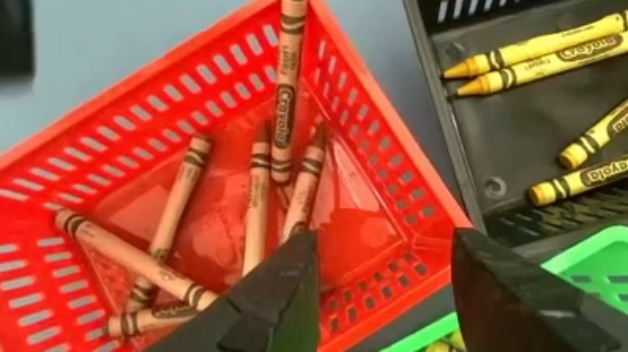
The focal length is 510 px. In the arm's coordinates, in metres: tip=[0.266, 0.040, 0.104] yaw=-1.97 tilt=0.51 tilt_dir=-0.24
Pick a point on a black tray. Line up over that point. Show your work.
Black tray: pixel (535, 120)
Where the gripper would land: (383, 242)
Gap right in the picture ≈ 0.066 m
Gap up in the picture ≈ 0.053 m
Picture right, in the arm's axes = (cos(yaw), sin(yaw)) = (cos(-1.97), sin(-1.97)) = (-0.389, -0.921)
Picture up, in the arm's axes = (-sin(yaw), cos(yaw)) = (0.921, -0.389)
Move = gap right · picture right + gap up · picture up = 0.066 · (-0.389, -0.921) + 0.053 · (0.921, -0.389) = (0.023, -0.081) m
New position = tip + move = (0.266, 0.040) + (0.023, -0.081) = (0.289, -0.041) m
Length of the move = √(0.023² + (-0.081)²) = 0.084 m
Lined up before moving (within 0.02 m)? 0.084 ≥ 0.02, so no
